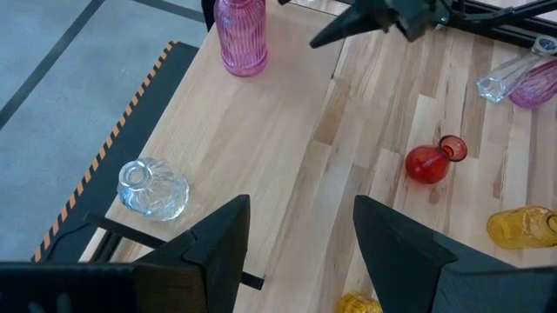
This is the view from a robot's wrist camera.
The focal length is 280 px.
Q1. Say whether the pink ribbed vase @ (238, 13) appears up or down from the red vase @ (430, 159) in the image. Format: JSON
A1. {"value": "up"}

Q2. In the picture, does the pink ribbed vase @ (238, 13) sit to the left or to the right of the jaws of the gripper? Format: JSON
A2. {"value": "left"}

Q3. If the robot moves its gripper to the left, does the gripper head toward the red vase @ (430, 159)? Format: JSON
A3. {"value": false}

